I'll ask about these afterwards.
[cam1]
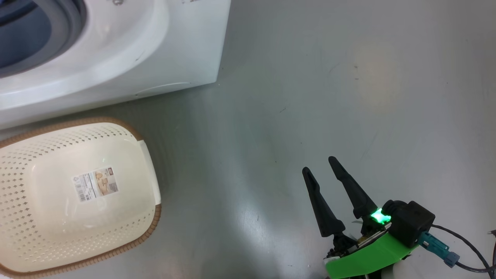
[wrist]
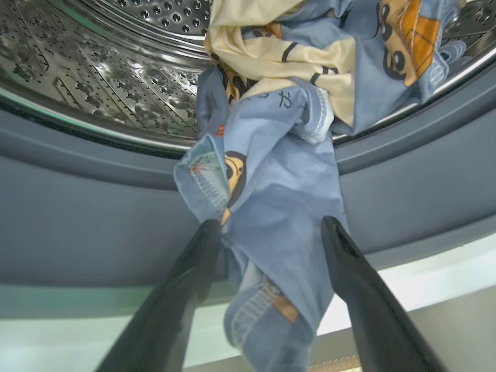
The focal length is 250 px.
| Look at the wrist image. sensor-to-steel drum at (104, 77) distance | 303 millimeters |
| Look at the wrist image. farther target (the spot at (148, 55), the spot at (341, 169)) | The spot at (148, 55) |
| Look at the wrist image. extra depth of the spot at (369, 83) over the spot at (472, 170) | 27 millimeters |
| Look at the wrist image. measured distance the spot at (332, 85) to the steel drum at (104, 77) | 275 millimeters |
